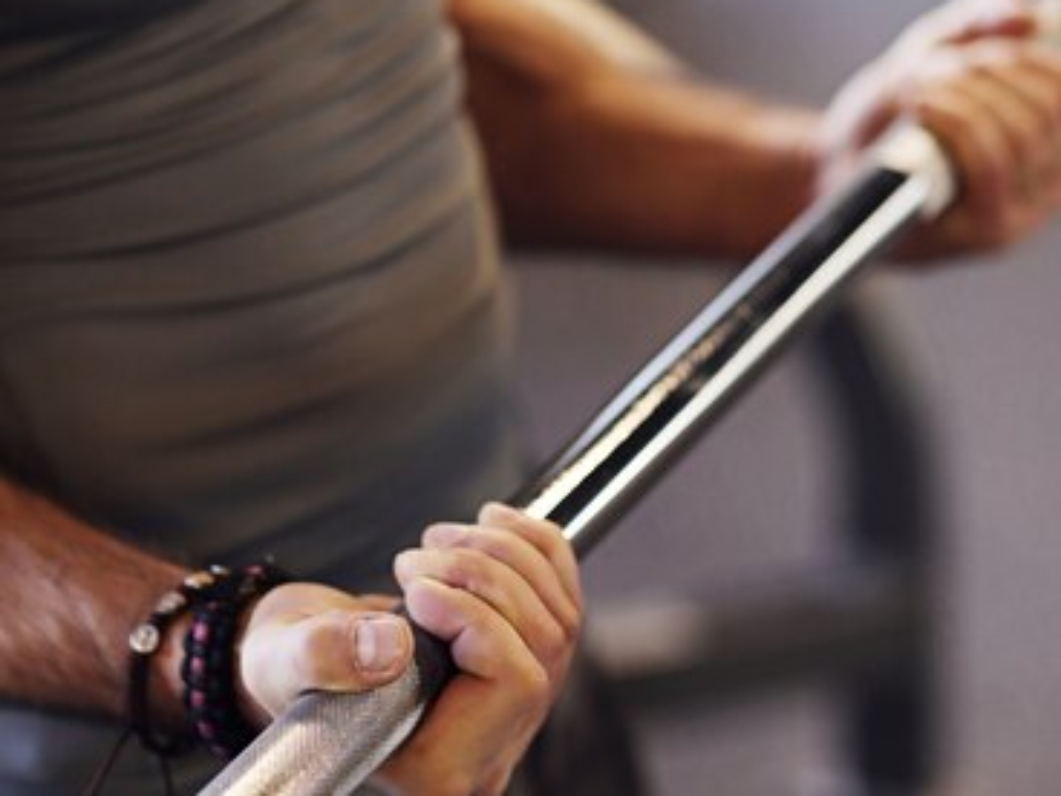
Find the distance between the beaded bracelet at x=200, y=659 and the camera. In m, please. 1.461m.
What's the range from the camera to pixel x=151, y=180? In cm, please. 164.1cm.
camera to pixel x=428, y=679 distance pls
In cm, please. 140.3cm.
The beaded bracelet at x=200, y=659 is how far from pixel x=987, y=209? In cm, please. 50.0cm.
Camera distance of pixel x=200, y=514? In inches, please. 66.5in.
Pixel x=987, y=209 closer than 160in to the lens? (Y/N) Y.
